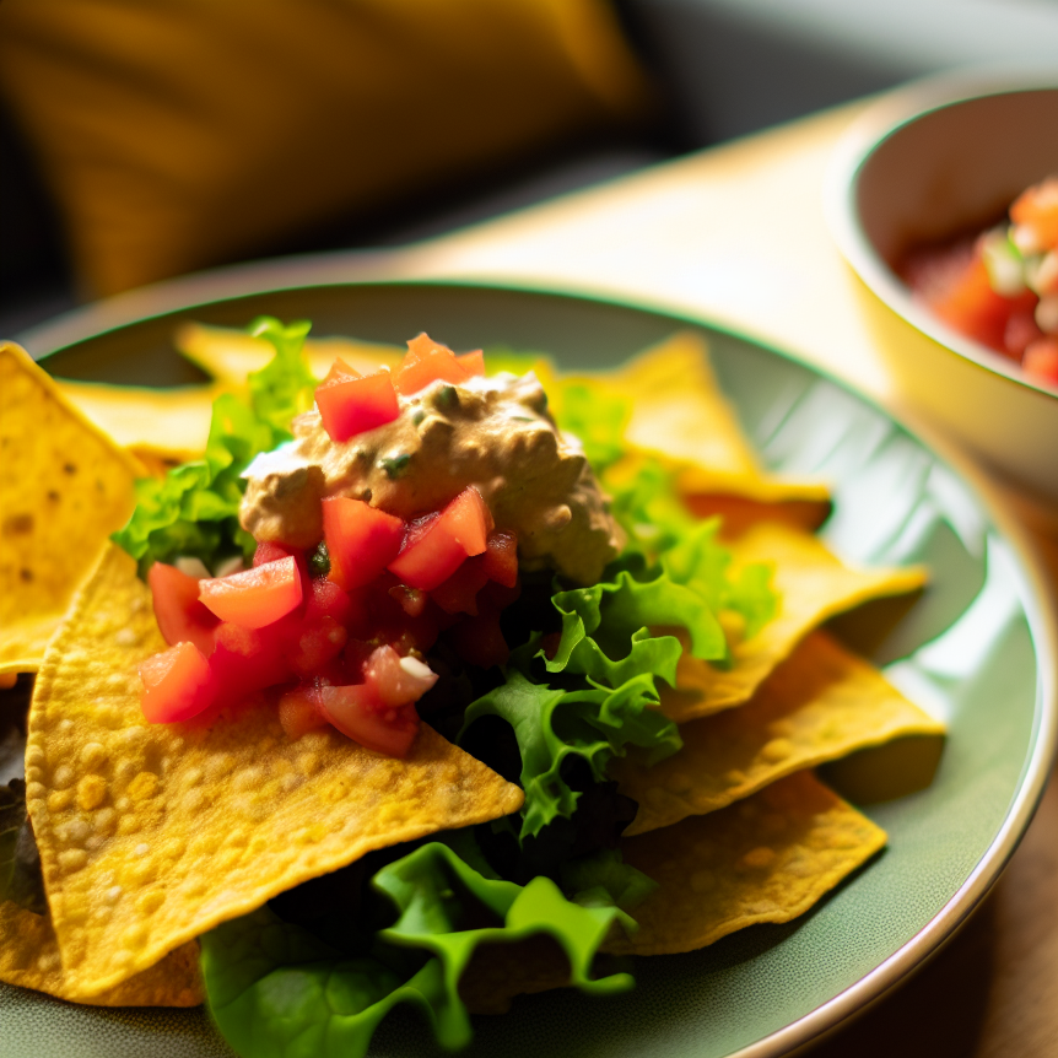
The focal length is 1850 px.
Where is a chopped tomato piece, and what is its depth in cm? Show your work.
Position in the image: (255, 593)
Edges: (205, 604), (301, 583)
Apparent size = sqrt((301 - 205)**2 + (604 - 583)**2) = 98 px
True size ~ 1.7 cm
Distance = focal length * true size / apparent size = 1850 * 1.7 / 98 = 32.1 cm
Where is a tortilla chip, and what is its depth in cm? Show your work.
Position in the image: (200, 795)
Edges: (27, 781), (513, 810)
Apparent size = sqrt((513 - 27)**2 + (810 - 781)**2) = 487 px
True size ~ 8.4 cm
Distance = focal length * true size / apparent size = 1850 * 8.4 / 487 = 31.9 cm
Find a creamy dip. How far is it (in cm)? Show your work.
Position in the image: (440, 470)
Edges: (252, 467), (594, 481)
Apparent size = sqrt((594 - 252)**2 + (481 - 467)**2) = 342 px
True size ~ 6.2 cm
Distance = focal length * true size / apparent size = 1850 * 6.2 / 342 = 33.5 cm
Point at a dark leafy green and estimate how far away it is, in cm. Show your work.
Position in the image: (405, 964)
Edges: (212, 1016), (620, 885)
Apparent size = sqrt((620 - 212)**2 + (1016 - 885)**2) = 429 px
True size ~ 6.9 cm
Distance = focal length * true size / apparent size = 1850 * 6.9 / 429 = 29.8 cm
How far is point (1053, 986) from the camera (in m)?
0.334
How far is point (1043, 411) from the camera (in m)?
0.384
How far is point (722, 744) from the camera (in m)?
0.354
